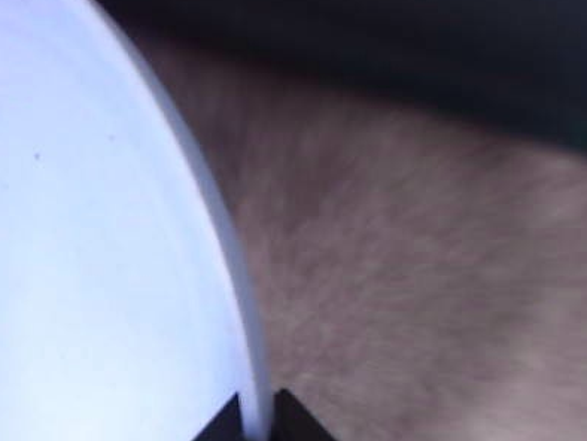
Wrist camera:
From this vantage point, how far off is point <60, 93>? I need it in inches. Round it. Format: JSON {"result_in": 6}
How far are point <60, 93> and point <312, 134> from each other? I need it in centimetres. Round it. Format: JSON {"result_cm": 9}
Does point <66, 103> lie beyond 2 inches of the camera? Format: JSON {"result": true}
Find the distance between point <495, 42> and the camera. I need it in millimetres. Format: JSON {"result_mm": 189}
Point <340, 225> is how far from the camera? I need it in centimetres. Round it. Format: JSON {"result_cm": 21}
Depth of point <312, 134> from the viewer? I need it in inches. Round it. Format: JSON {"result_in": 8}
